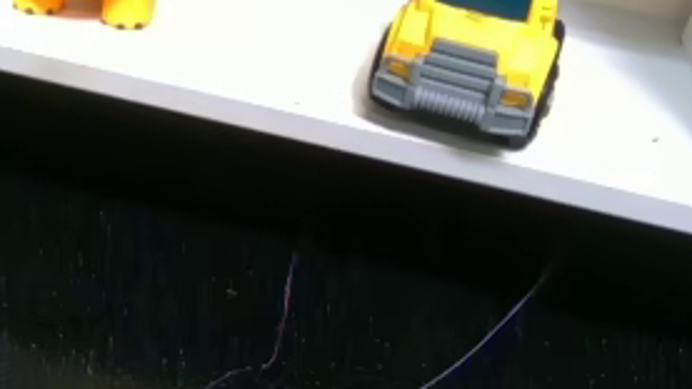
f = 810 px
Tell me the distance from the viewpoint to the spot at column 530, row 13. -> The spot at column 530, row 13 sits 29.0 cm from the camera.
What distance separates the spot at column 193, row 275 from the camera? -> From the lens, the spot at column 193, row 275 is about 35.0 cm away.
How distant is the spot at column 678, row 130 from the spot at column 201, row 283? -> Straight-line distance, the spot at column 201, row 283 to the spot at column 678, row 130: 20.2 cm.
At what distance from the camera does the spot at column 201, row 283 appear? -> In this image, the depth of the spot at column 201, row 283 is roughly 34.6 cm.
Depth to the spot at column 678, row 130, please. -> The camera is separated from the spot at column 678, row 130 by 33.8 cm.
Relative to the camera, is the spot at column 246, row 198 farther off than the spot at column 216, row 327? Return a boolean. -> true
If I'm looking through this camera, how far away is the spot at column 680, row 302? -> The spot at column 680, row 302 is at a depth of 39.5 cm.
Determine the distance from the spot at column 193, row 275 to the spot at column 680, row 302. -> Measured in 3D, the distance from the spot at column 193, row 275 to the spot at column 680, row 302 is 22.4 cm.
